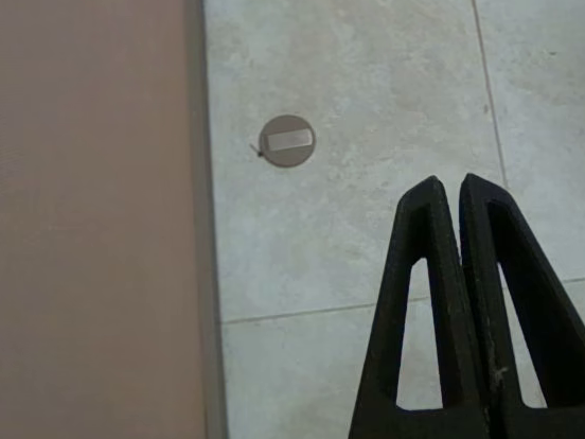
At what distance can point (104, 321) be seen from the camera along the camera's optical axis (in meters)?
0.450

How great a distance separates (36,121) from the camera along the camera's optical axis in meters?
0.414

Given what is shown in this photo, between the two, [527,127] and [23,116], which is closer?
[23,116]

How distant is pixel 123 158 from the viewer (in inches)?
20.17

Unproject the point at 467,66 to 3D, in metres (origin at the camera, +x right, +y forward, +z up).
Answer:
(0.193, 0.735, 0.168)

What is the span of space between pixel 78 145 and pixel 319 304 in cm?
31.8

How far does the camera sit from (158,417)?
0.519m

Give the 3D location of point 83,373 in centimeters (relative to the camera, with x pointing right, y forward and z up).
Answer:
(-11.8, 41.7, -8.9)

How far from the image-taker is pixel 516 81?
2.366 ft

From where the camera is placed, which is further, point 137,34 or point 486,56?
point 486,56

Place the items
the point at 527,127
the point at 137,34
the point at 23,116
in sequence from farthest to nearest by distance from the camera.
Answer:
the point at 527,127, the point at 137,34, the point at 23,116

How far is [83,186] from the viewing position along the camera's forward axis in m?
0.446

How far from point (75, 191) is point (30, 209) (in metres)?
0.038

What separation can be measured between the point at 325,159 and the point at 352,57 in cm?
12.2

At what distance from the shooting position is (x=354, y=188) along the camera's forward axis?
28.26 inches

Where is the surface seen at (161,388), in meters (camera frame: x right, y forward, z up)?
(-0.096, 0.535, -0.127)

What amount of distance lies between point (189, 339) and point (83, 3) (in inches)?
11.10

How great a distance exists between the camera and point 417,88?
0.737 metres

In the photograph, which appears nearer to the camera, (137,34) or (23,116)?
(23,116)

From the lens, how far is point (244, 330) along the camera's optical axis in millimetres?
697

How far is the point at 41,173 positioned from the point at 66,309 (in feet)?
0.254

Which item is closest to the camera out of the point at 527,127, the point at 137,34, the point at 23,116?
the point at 23,116

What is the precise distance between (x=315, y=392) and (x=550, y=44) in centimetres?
45.1
